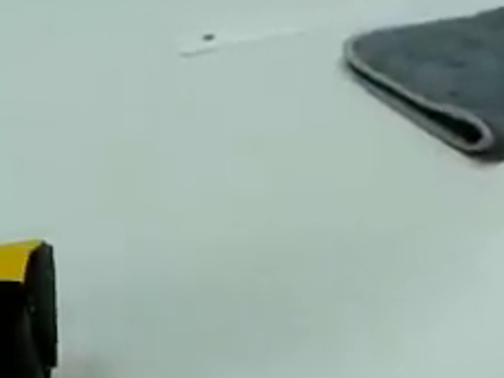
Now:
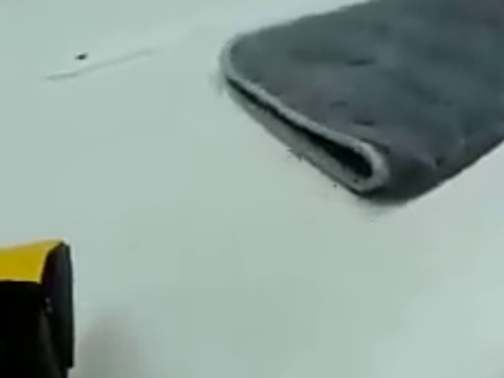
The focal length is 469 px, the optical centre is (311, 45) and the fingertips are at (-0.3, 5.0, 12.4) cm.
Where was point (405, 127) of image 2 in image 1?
[498, 111]
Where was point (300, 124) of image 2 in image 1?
[420, 103]
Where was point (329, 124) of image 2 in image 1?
[444, 104]
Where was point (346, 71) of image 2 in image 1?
[447, 70]
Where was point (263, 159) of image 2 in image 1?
[382, 129]
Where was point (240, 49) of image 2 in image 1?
[361, 44]
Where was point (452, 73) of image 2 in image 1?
out of view
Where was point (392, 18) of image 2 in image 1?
[475, 34]
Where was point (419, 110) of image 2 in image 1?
out of view
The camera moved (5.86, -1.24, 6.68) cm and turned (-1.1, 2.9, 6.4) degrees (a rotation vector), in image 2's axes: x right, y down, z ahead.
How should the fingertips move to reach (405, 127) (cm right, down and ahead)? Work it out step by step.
Match in image 1: (498, 111)
Lens distortion: too large to triangulate
Depth: about 19.2 cm
Right of the camera: about 4.0 cm
Down from the camera: about 3.4 cm
From the fingertips = (right, down, depth) - fingertips = (4.0, 3.4, 19.2) - (-0.3, 5.0, 12.4) = (4.3, -1.6, 6.8) cm
Between the fingers? no
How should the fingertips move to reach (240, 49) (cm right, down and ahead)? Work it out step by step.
Match in image 1: (361, 44)
Lens distortion: small
Without the rotation = (361, 44) rotated by (1.1, -2.9, -6.4) degrees = (336, 31)
Disparity in x = 336 - 240 = 96 px
Pixels from centre = 336 - 311 = 25 px
Depth = (focal length * move right - pixels from centre * move ahead) / disparity = (469 * 5.86 - 25 * 6.68) / 96 = (2748.34 - 167) / 96 = 2581.34 / 96 = 26.9 cm
Right of the camera = (x - centre x) * depth / focal length = (240 - 311) * 26.9 / 469 = -4.1 cm
Down from the camera = (y - centre y) * depth / focal length = (49 - 45) * 26.9 / 469 = 0.2 cm
From the fingertips = (right, down, depth) - fingertips = (-4.1, 0.2, 26.9) - (-0.3, 5.0, 12.4) = (-3.8, -4.8, 14.5) cm
Between the fingers? no
